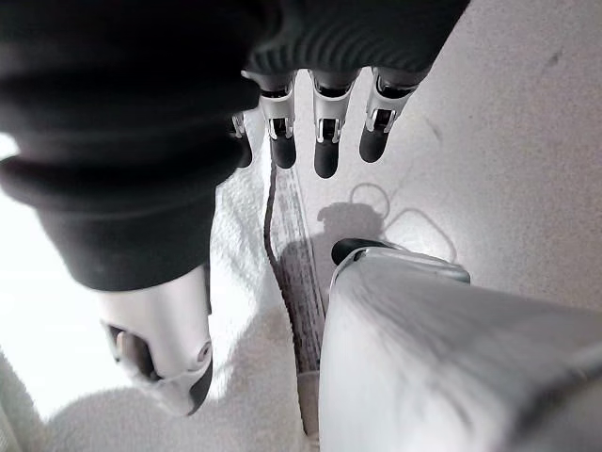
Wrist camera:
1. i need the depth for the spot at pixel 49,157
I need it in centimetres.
about 6.9cm
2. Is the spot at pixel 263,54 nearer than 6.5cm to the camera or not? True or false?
false
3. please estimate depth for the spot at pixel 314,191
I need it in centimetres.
about 61.4cm
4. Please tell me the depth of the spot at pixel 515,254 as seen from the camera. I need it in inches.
about 23.1in
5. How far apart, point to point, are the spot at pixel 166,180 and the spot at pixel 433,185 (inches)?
about 24.4in
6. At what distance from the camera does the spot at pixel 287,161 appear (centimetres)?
about 19.7cm
